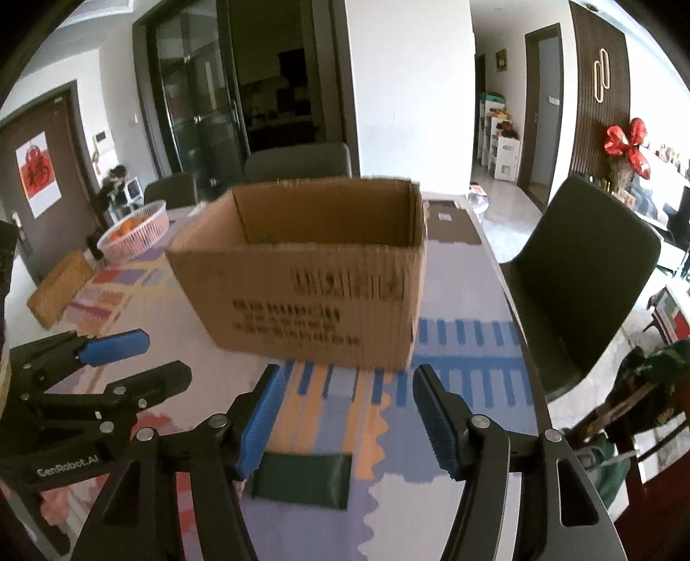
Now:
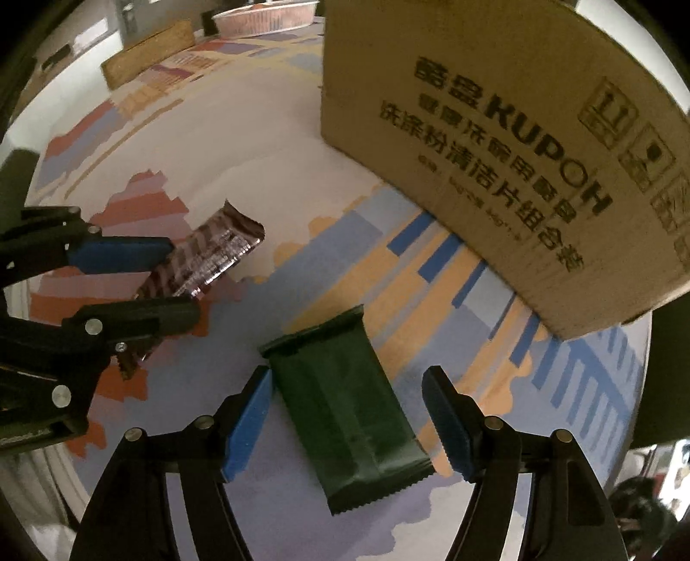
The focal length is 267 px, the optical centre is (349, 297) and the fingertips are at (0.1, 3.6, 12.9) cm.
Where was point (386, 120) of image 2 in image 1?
[239, 330]
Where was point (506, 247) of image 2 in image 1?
[328, 354]
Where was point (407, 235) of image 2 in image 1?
[285, 376]
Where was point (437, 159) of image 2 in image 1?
[270, 337]
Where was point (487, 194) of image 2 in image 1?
[299, 339]
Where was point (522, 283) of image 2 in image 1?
[352, 363]
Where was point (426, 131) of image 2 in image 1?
[257, 328]
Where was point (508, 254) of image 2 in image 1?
[333, 356]
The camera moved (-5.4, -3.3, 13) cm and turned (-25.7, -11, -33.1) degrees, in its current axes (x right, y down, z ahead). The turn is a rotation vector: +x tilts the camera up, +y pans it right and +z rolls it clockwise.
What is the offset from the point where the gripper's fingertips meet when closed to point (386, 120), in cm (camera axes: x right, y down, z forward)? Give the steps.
In image 1: (239, 330)
Lens distortion: too large to triangulate
Estimated depth ~ 12.4 cm
Right of the camera ~ 2.1 cm
Down from the camera ~ -9.9 cm
From the fingertips = (right, down, depth) - fingertips = (2.1, -9.9, 12.4) - (0.1, 3.6, 12.9) = (2.0, -13.5, -0.5) cm
Would closing now pinch that exact spot? no
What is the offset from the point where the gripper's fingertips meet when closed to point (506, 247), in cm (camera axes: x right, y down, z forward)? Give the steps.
In image 1: (328, 354)
Lens distortion: too large to triangulate
Estimated depth ~ 12.9 cm
Right of the camera ~ 8.8 cm
Down from the camera ~ -2.8 cm
From the fingertips = (right, down, depth) - fingertips = (8.8, -2.8, 12.9) - (0.1, 3.6, 12.9) = (8.7, -6.4, 0.0) cm
Would closing now pinch that exact spot? no
